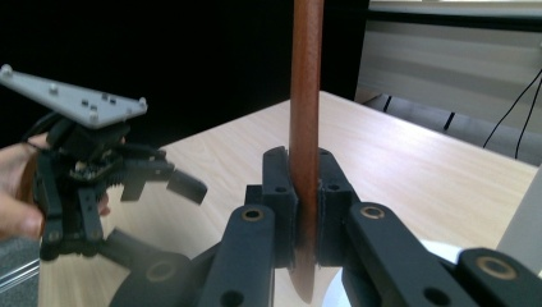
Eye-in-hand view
1. Need depth of the spatula near (306,96) from the camera. Measure in centimetres. Number only.
7.6
2. Which object, the spot at pixel (515,118) or the spot at pixel (366,58), has more distance to the camera?
spot at pixel (366,58)
3. I need to know: is the spot at pixel (394,246) nearer the camera than the spot at pixel (13,81) is?
yes
4. How much greater is the camera distance to the spot at pixel (263,97) than to the spot at pixel (113,209)? Measure in centimetres. Number only.
69.7
5. Find the distance between the spot at pixel (416,73) and the camera. Measure in centimetres. Number only.
141.6
6. Now find how far the spatula near (306,96) is from the spot at pixel (263,97). Measure in centimetres. Number only.
103.9
7. distance from the spot at pixel (13,81) to the spot at pixel (515,118)? Measure in centimetres. Number only.
155.6
